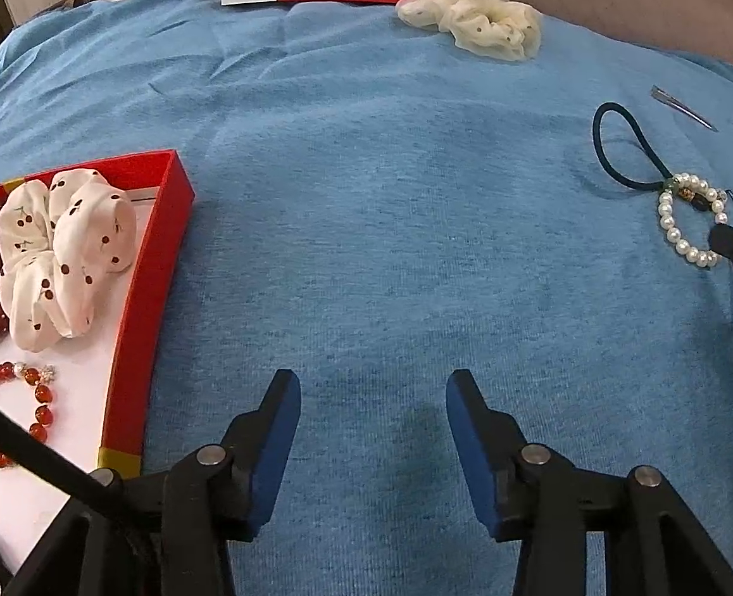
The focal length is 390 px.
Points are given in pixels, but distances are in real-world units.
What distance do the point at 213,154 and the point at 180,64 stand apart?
136 millimetres

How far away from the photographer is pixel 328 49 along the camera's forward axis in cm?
25.1

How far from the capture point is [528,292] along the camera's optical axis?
6.21 inches

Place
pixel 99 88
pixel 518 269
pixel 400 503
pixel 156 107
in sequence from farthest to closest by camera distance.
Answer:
pixel 99 88, pixel 156 107, pixel 518 269, pixel 400 503

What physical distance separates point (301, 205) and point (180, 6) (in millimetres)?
367

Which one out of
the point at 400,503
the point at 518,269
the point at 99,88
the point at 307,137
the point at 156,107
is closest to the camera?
the point at 400,503

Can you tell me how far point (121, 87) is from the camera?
235 millimetres

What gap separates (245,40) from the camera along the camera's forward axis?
26.4cm

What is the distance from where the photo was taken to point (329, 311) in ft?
0.499

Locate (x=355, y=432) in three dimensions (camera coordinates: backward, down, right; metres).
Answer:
(-0.130, 0.047, -0.004)

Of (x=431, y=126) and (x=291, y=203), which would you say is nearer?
(x=291, y=203)

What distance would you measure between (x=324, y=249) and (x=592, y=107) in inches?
9.04

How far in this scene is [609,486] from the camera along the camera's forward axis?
6.7 centimetres

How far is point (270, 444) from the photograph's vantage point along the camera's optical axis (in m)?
0.082

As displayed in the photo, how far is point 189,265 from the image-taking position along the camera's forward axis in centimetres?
16.1

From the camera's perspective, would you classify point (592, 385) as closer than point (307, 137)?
Yes

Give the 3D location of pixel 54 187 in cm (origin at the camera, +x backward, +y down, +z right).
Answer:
(-13.5, -5.0, -14.8)

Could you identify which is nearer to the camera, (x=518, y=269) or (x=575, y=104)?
(x=518, y=269)

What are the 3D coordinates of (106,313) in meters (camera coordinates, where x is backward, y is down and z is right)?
(-0.138, 0.008, -0.109)

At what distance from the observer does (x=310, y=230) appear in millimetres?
169

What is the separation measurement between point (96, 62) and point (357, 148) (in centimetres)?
32.6

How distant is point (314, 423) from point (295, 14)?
0.352m

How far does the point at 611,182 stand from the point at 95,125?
349mm
